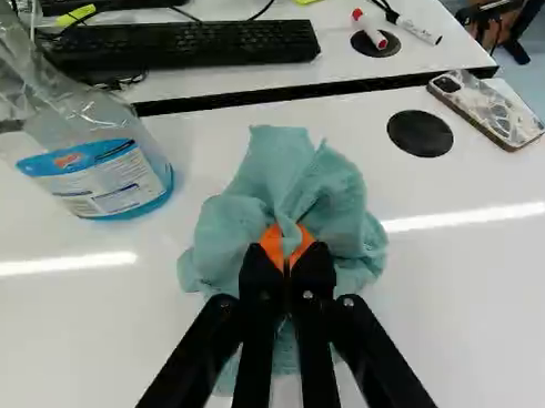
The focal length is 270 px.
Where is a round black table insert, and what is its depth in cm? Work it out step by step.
Position in the image: (420, 133)
Edge pixels: (390, 118), (451, 149)
Size in the image = √((451 − 390)² + (149 − 118)²) = 68 px
Actual size ≈ 9.3 cm
Depth = focal length × actual size ÷ size in the image = 270 × 9.3 ÷ 68 = 36.9 cm
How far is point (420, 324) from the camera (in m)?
0.249
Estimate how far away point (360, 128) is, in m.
0.382
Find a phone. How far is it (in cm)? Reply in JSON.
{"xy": [485, 111], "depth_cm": 38.3}
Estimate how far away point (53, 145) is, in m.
0.204
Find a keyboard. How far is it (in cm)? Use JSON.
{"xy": [185, 46], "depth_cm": 42.9}
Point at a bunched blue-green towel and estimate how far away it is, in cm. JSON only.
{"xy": [279, 179], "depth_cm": 15.7}
